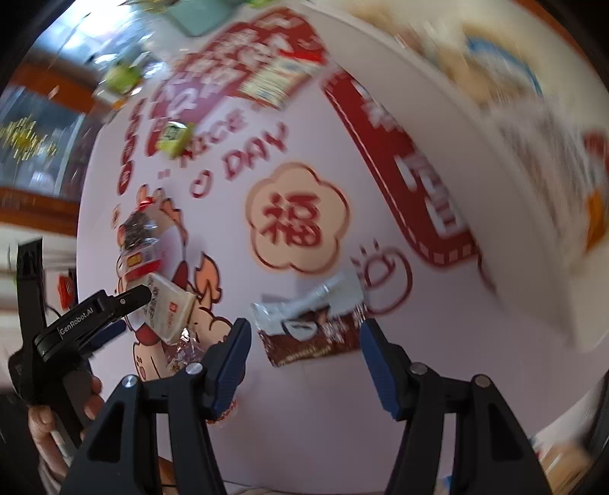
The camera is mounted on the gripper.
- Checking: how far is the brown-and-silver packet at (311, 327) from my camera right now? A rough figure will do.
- 15 cm
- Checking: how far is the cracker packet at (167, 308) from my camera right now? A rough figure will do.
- 20 cm
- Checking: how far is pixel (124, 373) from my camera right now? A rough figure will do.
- 25 cm
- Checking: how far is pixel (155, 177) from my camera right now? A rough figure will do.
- 24 cm
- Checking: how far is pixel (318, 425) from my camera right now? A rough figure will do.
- 15 cm
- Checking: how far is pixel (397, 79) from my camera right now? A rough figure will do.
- 14 cm
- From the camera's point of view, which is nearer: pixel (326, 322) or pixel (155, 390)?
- pixel (155, 390)
